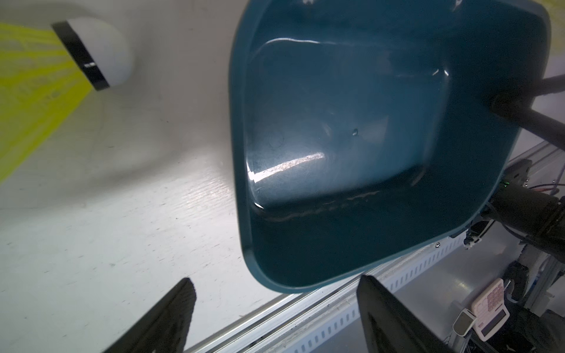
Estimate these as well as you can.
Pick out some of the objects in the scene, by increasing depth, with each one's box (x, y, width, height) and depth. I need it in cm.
teal plastic bin: [230, 0, 319, 292], 18.2 cm
white calculator: [471, 278, 39, 63], 54.7 cm

